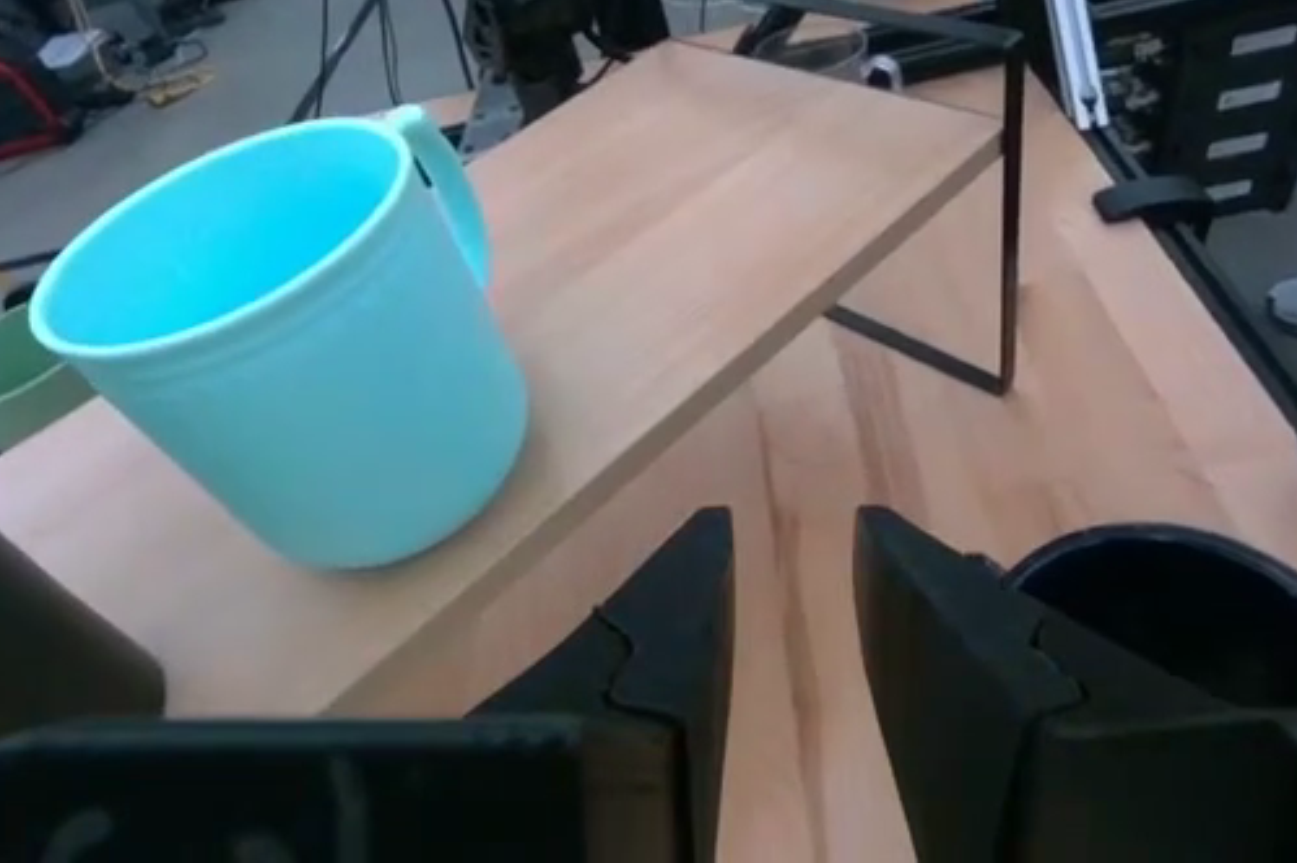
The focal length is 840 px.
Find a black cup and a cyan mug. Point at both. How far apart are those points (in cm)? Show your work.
Black cup: pixel (1183, 593), depth ≈ 25.9 cm
Cyan mug: pixel (258, 305), depth ≈ 15.7 cm
Difference across the image ≈ 24.3 cm
Depth difference = 25.9 − 15.7 = 10.2 cm
Straight-line distance = √(difference across the image² + depth difference²) = √(24.3² + 10.2²) = 26.4 cm
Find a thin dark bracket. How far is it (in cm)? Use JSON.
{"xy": [939, 27], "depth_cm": 30.5}
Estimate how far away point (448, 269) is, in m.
0.195
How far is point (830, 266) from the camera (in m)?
0.276
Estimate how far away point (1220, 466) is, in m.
0.362
